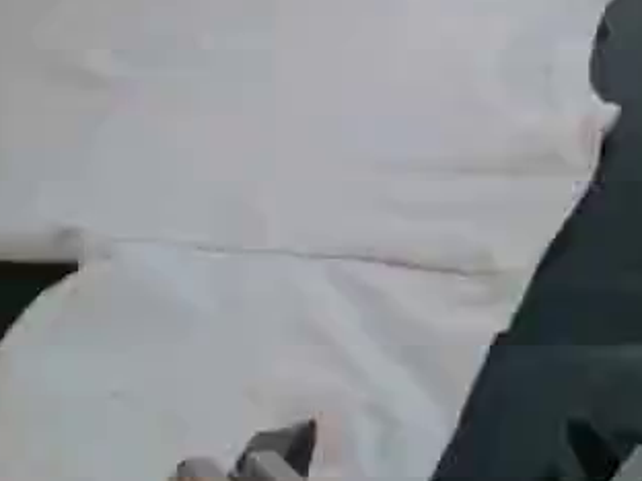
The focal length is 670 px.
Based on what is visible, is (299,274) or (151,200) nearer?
(299,274)

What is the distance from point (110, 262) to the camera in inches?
12.92

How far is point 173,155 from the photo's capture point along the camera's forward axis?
39.7cm

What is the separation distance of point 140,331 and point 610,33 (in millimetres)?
390

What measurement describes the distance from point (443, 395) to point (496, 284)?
65 millimetres

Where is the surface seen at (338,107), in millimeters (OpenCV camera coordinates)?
(12, -82, 424)

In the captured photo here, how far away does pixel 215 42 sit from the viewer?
507 millimetres

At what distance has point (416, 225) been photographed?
32.9 cm

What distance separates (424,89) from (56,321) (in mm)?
258

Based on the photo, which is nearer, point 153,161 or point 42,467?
point 42,467

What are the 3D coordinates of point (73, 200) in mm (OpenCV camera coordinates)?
(-128, -20, 372)

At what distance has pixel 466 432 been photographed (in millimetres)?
240

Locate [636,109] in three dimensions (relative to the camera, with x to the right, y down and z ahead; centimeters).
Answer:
(19.6, -8.1, 39.6)

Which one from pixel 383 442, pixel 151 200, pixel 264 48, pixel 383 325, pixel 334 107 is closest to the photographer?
pixel 383 442

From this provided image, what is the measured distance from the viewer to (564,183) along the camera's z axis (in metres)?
0.342

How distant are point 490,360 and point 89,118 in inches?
11.67

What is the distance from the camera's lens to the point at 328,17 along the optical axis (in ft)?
1.723

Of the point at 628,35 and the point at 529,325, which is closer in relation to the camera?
the point at 529,325

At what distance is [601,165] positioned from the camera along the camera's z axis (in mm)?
358

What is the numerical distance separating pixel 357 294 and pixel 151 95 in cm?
23.0

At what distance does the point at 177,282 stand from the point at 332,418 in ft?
0.340

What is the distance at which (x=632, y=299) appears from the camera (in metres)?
0.281

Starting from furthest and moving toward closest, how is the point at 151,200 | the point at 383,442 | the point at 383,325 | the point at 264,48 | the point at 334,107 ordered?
the point at 264,48, the point at 334,107, the point at 151,200, the point at 383,325, the point at 383,442
